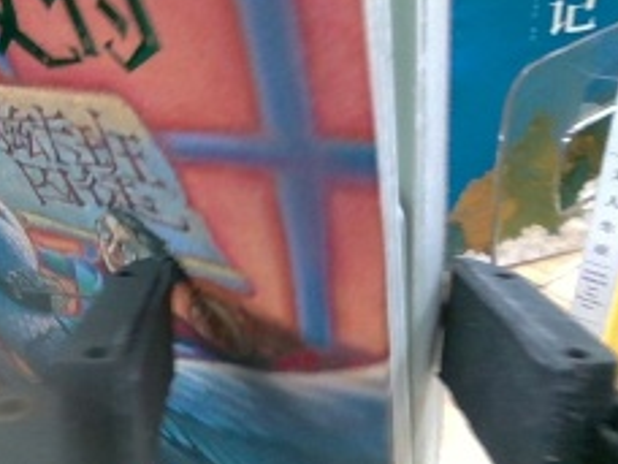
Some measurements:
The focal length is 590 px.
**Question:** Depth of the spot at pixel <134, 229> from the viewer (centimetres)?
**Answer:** 9.1 centimetres

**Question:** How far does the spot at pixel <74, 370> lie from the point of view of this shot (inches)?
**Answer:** 2.5 inches

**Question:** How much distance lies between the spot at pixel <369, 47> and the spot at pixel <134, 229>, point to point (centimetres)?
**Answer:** 5.0 centimetres

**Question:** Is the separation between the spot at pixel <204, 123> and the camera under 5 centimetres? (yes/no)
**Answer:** no

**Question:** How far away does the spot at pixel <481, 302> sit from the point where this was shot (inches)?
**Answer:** 3.4 inches

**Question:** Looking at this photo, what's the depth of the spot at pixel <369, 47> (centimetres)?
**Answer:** 5.8 centimetres

